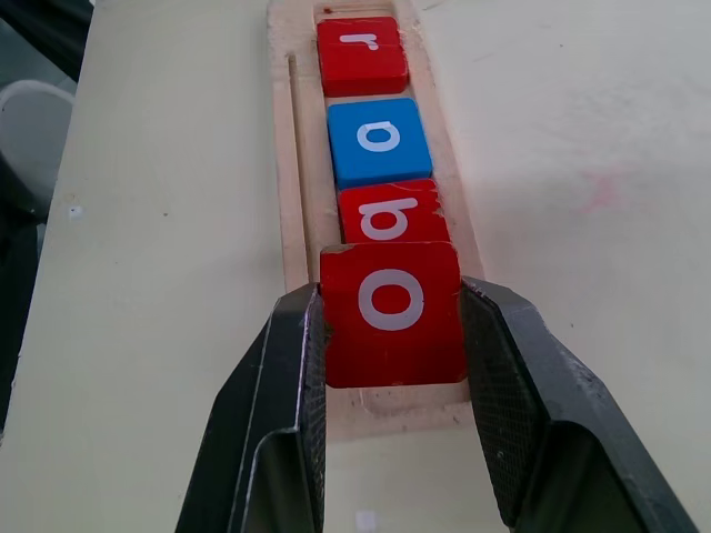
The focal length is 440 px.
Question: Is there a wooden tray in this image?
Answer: yes

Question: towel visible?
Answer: no

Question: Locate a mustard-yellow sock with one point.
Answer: I can't see the mustard-yellow sock here.

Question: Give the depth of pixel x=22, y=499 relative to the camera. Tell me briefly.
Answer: 112 mm.

